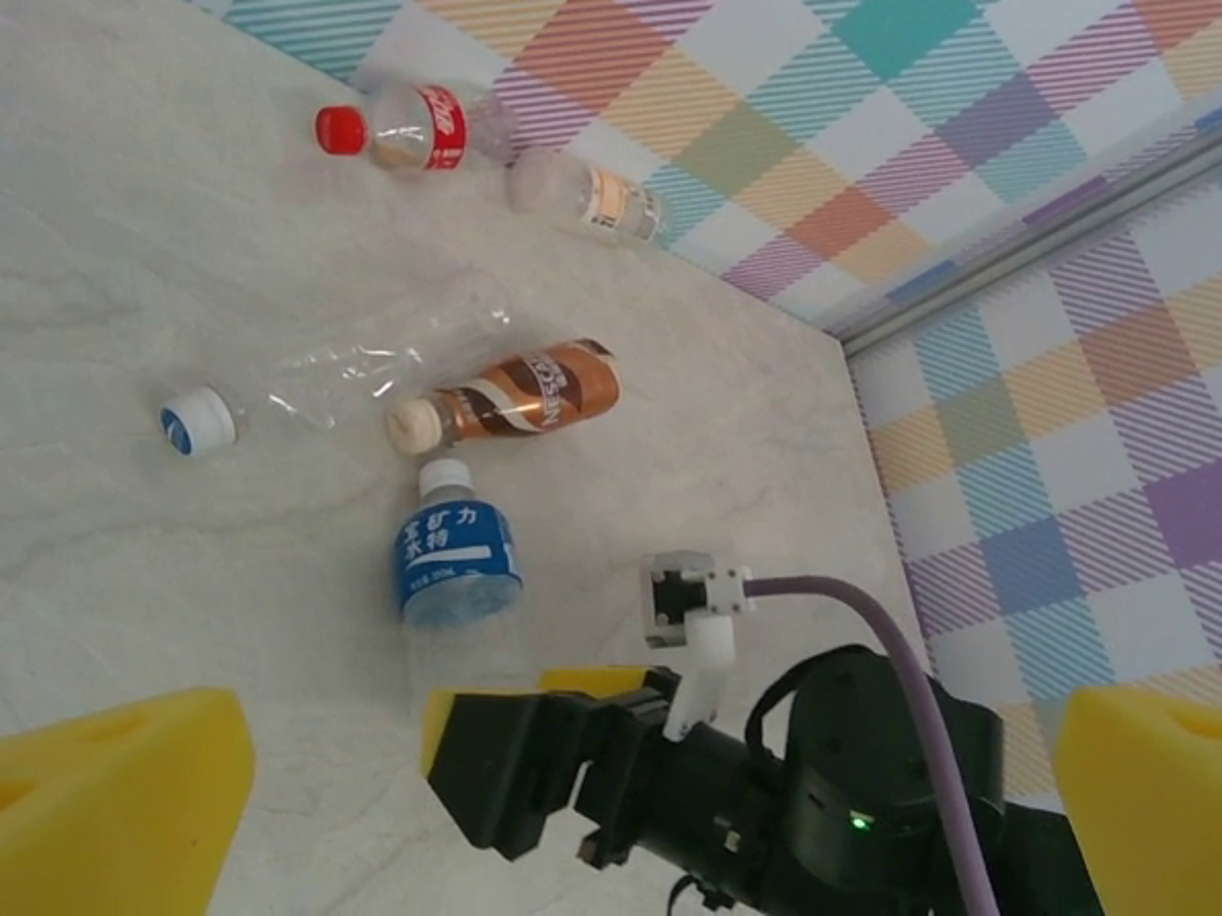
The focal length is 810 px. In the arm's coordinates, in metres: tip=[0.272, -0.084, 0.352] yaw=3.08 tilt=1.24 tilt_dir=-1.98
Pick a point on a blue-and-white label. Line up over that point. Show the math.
Blue-and-white label: at (448, 541)
Spot straight below the gripper: below the image
Gap right in the image ≈ 0.125 m
Gap up in the image ≈ 0.182 m
Image right, in the arm's axes = (cos(yaw), sin(yaw)) = (cos(3.08), sin(3.08)) = (-0.998, 0.062)
Image up, in the arm's axes = (-sin(yaw), cos(yaw)) = (-0.062, -0.998)
Move = gap right × image right + gap up × image up = 0.125 × (-0.998, 0.062) + 0.182 × (-0.062, -0.998) = (-0.136, -0.174) m
Target = tip + move = (0.272, -0.084) + (-0.136, -0.174) = (0.136, -0.258) m
Length of the move = √((-0.136)² + (-0.174)²) = 0.221 m
Lined up before the move (within 0.02 m)? 0.221 ≥ 0.02, so no
